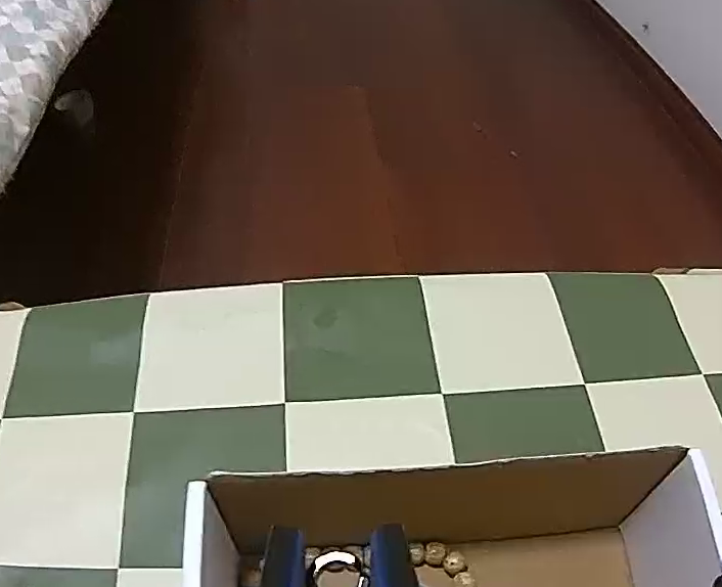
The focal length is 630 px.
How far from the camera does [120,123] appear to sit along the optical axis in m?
1.295

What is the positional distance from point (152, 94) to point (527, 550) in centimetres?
138.6

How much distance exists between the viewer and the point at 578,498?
22.7 cm

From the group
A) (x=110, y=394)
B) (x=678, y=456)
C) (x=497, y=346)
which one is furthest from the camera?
(x=497, y=346)

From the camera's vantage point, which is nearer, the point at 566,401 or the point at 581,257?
the point at 566,401

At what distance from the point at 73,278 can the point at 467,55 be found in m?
1.091

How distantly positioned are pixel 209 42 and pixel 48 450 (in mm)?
1511

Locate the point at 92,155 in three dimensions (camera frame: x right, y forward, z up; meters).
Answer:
(-0.553, 1.211, 0.301)

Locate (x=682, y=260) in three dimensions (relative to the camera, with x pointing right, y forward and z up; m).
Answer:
(0.590, 1.050, 0.076)

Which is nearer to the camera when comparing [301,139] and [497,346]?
[497,346]

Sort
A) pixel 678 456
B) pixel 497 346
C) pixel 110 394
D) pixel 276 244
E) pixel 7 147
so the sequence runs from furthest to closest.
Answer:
pixel 276 244 → pixel 7 147 → pixel 497 346 → pixel 110 394 → pixel 678 456

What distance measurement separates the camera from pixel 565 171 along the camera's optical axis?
1201 millimetres

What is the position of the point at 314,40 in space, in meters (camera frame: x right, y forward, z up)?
(-0.115, 1.557, 0.669)

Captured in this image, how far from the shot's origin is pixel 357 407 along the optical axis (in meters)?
0.299

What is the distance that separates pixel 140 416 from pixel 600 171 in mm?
1140

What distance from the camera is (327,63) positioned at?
1463 mm

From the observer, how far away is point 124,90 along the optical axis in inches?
54.85

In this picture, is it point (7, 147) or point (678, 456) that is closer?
point (678, 456)

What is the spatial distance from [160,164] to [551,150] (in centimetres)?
78.9

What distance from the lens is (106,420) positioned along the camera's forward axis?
0.951 feet

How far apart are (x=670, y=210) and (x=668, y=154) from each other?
0.213m

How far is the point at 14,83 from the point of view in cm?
57.5

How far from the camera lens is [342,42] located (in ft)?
5.085
